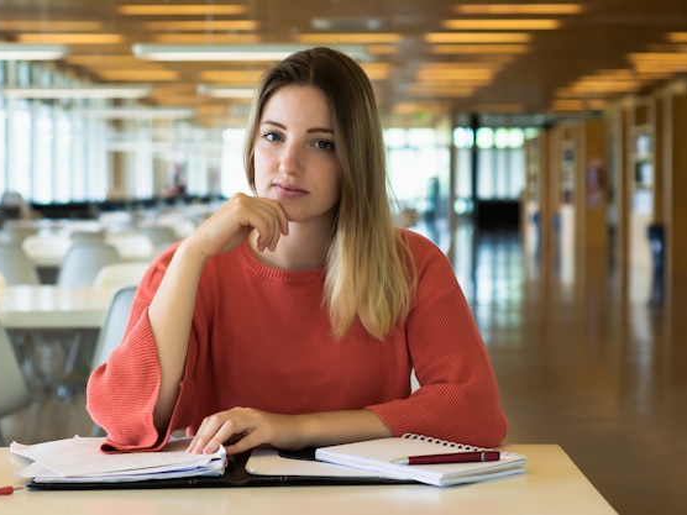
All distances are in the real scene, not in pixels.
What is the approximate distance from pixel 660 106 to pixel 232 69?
6.89 meters

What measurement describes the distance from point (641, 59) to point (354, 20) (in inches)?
225

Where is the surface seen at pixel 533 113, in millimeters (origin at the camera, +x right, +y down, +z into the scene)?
(4684, -3570, 29941)

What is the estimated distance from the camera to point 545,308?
35.2 feet

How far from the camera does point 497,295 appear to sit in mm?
11874

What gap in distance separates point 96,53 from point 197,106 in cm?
1067

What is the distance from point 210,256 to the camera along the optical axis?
5.93ft

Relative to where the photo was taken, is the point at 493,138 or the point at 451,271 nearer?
the point at 451,271

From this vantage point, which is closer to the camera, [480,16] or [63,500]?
[63,500]

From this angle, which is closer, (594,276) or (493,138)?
(594,276)

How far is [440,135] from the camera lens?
3305cm

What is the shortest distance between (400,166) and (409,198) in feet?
7.21

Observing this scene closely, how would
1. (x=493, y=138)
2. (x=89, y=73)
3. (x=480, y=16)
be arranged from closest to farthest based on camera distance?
(x=480, y=16) → (x=89, y=73) → (x=493, y=138)

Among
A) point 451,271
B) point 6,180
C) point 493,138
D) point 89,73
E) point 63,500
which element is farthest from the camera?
point 493,138

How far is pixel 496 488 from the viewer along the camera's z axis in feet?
4.95

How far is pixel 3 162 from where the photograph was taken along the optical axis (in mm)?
17170

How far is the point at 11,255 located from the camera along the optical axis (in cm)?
644

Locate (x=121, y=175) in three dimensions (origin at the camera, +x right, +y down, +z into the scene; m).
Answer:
(-4.90, -1.80, 26.84)

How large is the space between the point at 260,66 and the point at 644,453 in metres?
14.7

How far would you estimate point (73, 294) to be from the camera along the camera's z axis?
459 centimetres

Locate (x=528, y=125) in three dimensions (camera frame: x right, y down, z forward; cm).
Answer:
(540, -387, 3547)

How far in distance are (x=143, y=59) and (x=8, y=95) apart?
14.2 feet

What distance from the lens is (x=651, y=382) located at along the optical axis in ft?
22.2
